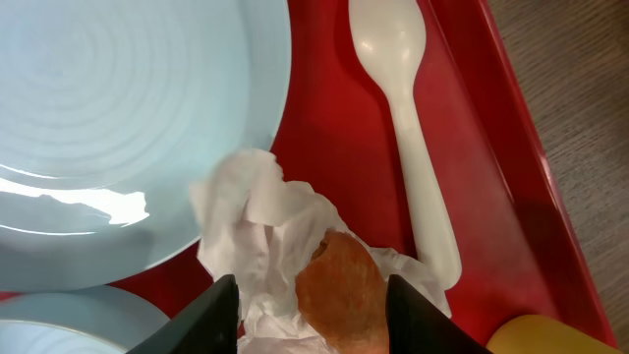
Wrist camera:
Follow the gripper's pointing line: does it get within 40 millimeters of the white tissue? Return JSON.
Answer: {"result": true}
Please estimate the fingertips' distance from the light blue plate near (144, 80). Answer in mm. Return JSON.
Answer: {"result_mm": 108}
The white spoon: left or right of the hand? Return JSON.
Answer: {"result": "right"}
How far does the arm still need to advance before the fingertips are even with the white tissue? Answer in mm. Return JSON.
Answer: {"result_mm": 23}
